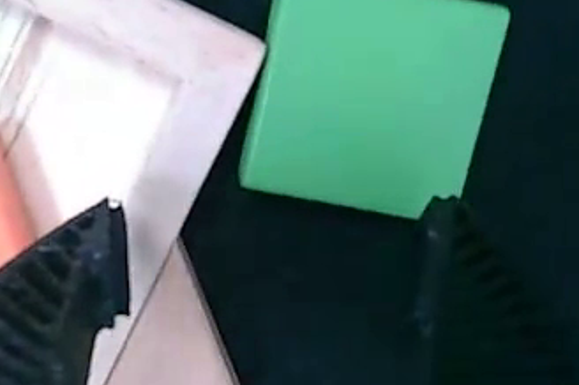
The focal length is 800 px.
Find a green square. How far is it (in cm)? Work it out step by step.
Pixel: (376, 80)
Edges: (261, 75), (480, 117)
Apparent size = √((480 - 261)² + (117 - 75)²) = 223 px
Actual size ≈ 3.5 cm
Distance = focal length × actual size / apparent size = 800 × 3.5 / 223 = 12.6 cm
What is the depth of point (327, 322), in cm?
14.6
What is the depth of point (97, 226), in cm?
11.8
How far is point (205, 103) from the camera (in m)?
0.128
